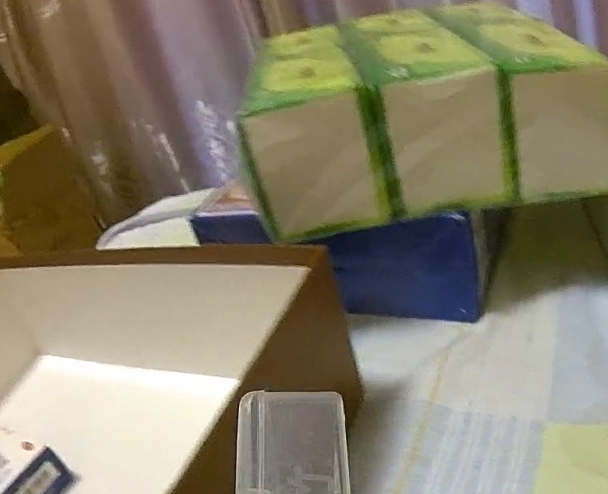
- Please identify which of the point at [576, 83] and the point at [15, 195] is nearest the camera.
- The point at [576, 83].
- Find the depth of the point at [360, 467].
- About 33.4 centimetres.
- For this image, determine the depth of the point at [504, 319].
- About 41.8 centimetres.
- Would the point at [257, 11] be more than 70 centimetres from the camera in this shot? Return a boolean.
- True
